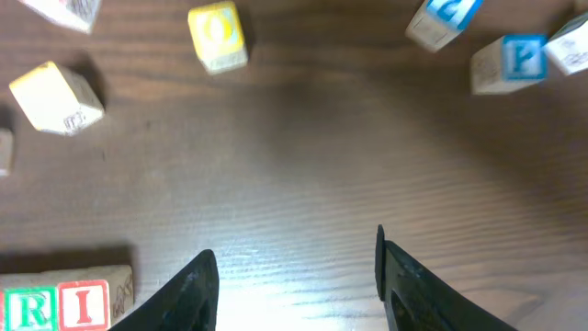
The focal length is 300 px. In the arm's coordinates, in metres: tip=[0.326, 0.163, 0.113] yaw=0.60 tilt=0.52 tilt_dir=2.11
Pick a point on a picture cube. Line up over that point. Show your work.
Picture cube: pixel (509, 63)
Where the gripper would land: (285, 228)
Error right in the picture ≈ 0.146 m
Error up in the picture ≈ 0.110 m
Picture right, in the arm's axes = (cos(yaw), sin(yaw)) = (cos(0.60), sin(0.60)) = (0.825, 0.565)
Picture up, in the arm's axes = (-sin(yaw), cos(yaw)) = (-0.565, 0.825)
Move = error right × picture right + error up × picture up = 0.146 × (0.825, 0.565) + 0.110 × (-0.565, 0.825) = (0.058, 0.173) m
New position = tip + move = (0.326, 0.163) + (0.058, 0.173) = (0.384, 0.336) m
Distance to move = √(0.058² + 0.173²) = 0.182 m
Lined up already (within 0.02 m)? 0.182 ≥ 0.02, so no
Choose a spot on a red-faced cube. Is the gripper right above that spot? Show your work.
Red-faced cube: pixel (84, 304)
Where the gripper would land: (285, 228)
Error right in the picture ≈ -0.120 m
Error up in the picture ≈ -0.043 m
Picture right, in the arm's axes = (cos(yaw), sin(yaw)) = (cos(0.60), sin(0.60)) = (0.825, 0.565)
Picture up, in the arm's axes = (-sin(yaw), cos(yaw)) = (-0.565, 0.825)
Move = error right × picture right + error up × picture up = -0.120 × (0.825, 0.565) + (-0.043) × (-0.565, 0.825) = (-0.075, -0.103) m
New position = tip + move = (0.326, 0.163) + (-0.075, -0.103) = (0.251, 0.060) m
Distance to move = √((-0.075)² + (-0.103)²) = 0.127 m
Lined up (within 0.02 m)? 0.127 ≥ 0.02, so no
